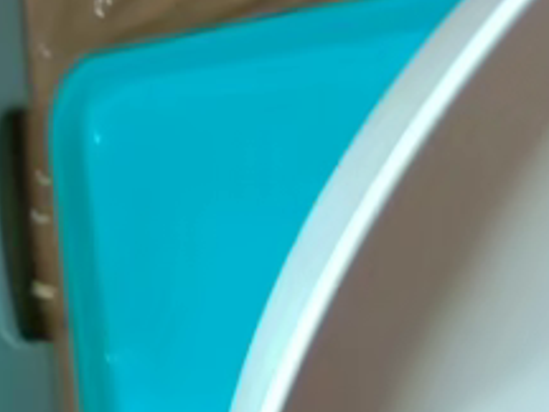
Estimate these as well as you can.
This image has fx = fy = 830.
1. depth of the spot at (224, 184)
Approximately 426 mm.
2. Does the spot at (252, 235) or the spot at (49, 212) sit farther from the camera?
The spot at (49, 212).
3. Which of the spot at (296, 110) or the spot at (82, 278) is the shorter distance from the camera?
The spot at (296, 110).
4. If I'm looking through this camera, how far away is the spot at (321, 166)?
Approximately 393 mm.
5. Could you estimate how far the spot at (26, 324) is from the camera?
Approximately 518 mm.
6. how far is the spot at (296, 110) from the spot at (49, 212) in real life
Approximately 194 mm.
